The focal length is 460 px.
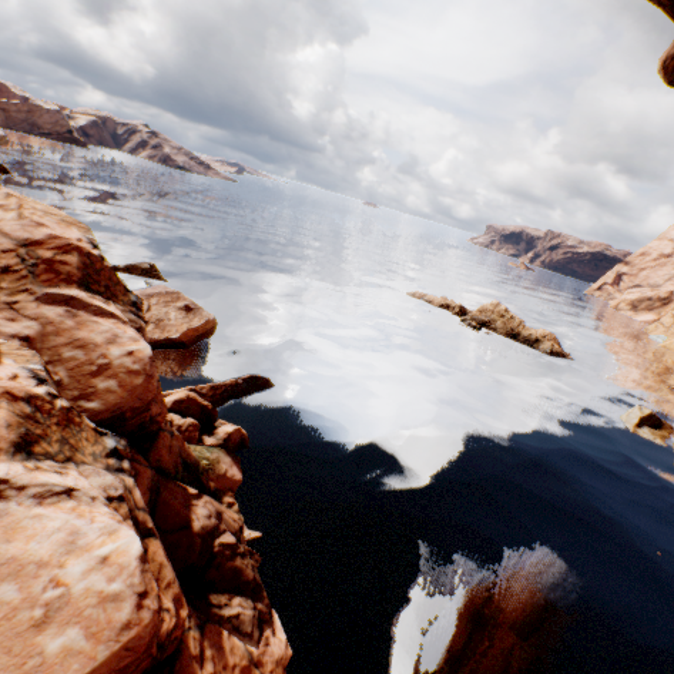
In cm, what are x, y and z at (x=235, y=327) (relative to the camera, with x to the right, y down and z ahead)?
(-552, -55, 2618)

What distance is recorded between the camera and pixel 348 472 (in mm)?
15371

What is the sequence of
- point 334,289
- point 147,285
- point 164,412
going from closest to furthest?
1. point 164,412
2. point 147,285
3. point 334,289

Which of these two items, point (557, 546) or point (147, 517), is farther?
point (557, 546)

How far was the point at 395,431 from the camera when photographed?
18.9m

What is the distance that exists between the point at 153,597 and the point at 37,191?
55882mm

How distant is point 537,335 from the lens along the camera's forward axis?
40.2 m

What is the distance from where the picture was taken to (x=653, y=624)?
1173 cm

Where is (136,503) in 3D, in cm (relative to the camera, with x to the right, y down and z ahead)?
(-275, 232, 660)

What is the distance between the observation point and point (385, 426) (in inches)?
749

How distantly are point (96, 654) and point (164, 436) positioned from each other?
268 inches

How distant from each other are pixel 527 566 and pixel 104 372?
12.3m

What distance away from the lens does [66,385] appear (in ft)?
25.8

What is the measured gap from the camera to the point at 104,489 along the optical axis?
19.9 feet

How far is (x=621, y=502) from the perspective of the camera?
57.7 ft

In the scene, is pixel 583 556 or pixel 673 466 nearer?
pixel 583 556

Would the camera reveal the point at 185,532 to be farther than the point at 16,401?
Yes

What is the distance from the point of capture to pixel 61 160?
83948mm

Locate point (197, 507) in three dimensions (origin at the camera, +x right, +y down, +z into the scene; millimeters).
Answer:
(-2839, 3549, 9732)

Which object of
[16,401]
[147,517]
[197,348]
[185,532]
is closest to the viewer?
[16,401]

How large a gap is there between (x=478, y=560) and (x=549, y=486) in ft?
21.5

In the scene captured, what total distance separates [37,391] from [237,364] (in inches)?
595

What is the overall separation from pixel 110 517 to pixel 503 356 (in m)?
33.0
